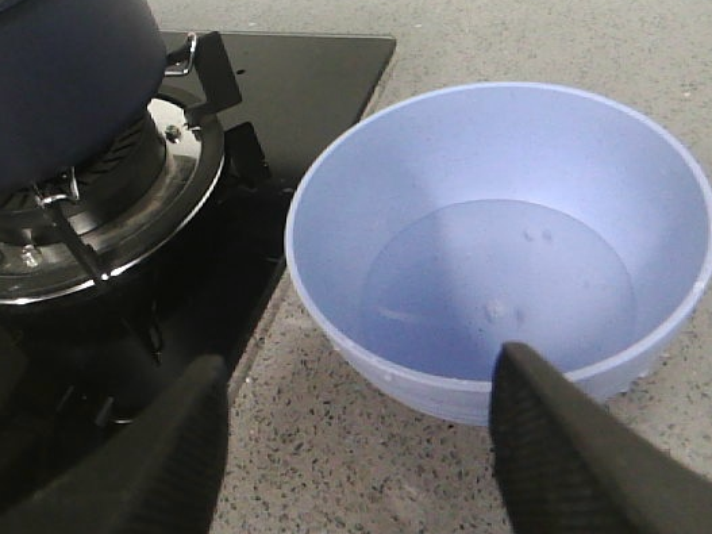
In the picture from the camera on the wrist, what's the up/down difference between the pot at (x=46, y=47) and the gripper's direction line? Roughly is fine. -> up by 40 millimetres
In gripper-forward terms, how far away is the pot at (x=46, y=47) from the tips? Roughly is fine. -> 181 millimetres
The pot at (x=46, y=47) left of the gripper? Return a boolean. -> true
